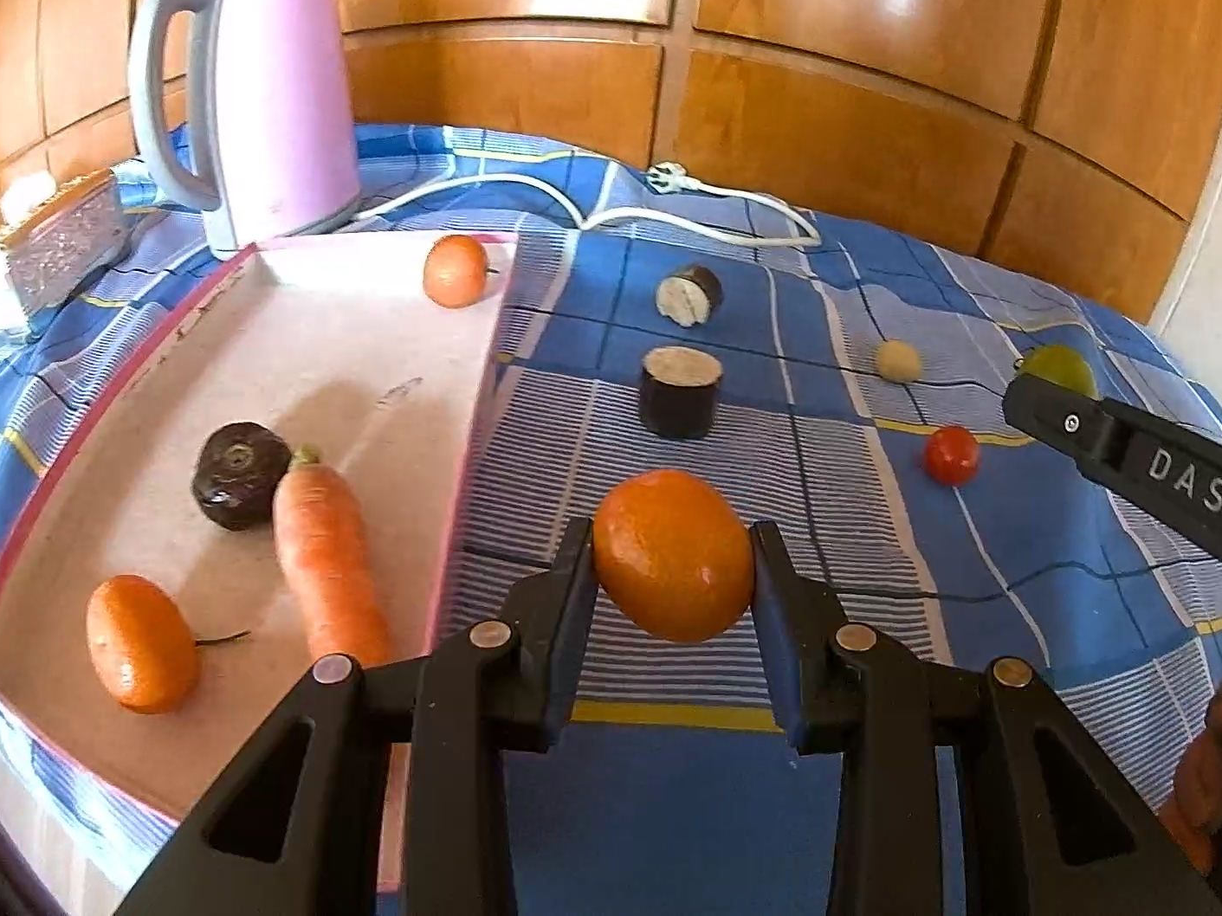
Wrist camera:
**Question:** If a strip of tape covers one side edge of the picture far enough to hide the dark wrinkled fruit @ column 243, row 461 but not the orange @ column 672, row 550, which edge is it on: right or left?
**Answer:** left

**Question:** If you cropped rows off the bottom of the photo one at a time, which of the orange @ column 672, row 550 or the green fruit @ column 1062, row 366 would disappear first?
**Answer:** the orange

**Question:** Is it accurate to tell a viewer of this photo that the carrot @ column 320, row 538 sits on the right side of the orange @ column 672, row 550?
**Answer:** no

**Question:** Moving at the same steady speed straight from the camera, which could the gripper reach first, the orange @ column 672, row 550 or the green fruit @ column 1062, row 366?
**Answer:** the orange

